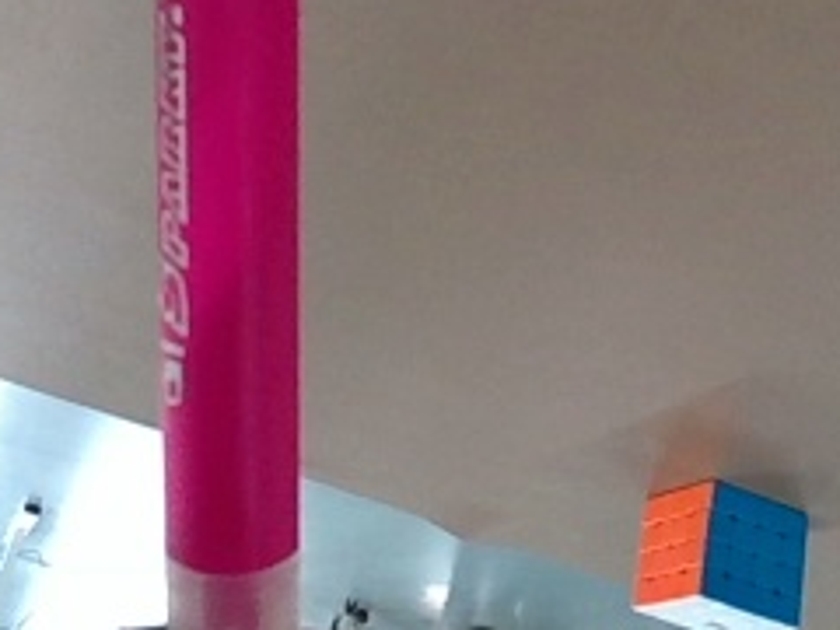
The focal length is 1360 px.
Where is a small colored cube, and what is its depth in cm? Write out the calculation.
Position in the image: (719, 547)
Edges: (641, 552), (802, 566)
Size in the image = sqrt((802 - 641)**2 + (566 - 552)**2) = 162 px
Physical size ~ 7.7 cm
Distance from the camera = focal length * physical size / size in the image = 1360 * 7.7 / 162 = 64.6 cm
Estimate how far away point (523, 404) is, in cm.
62.8
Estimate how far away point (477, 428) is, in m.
0.67
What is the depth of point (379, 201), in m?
0.48
